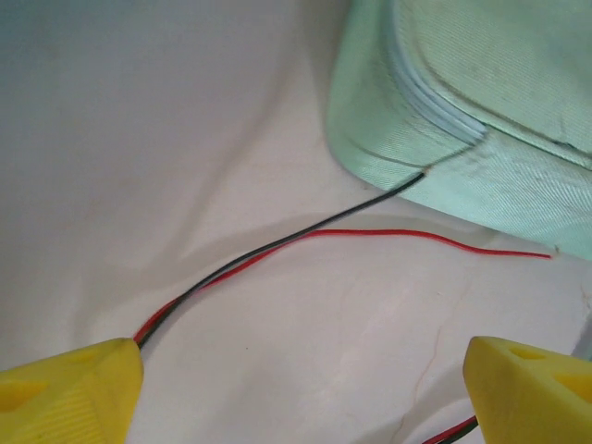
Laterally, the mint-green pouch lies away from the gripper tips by 2.6 inches to the right.
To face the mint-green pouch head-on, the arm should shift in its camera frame up.
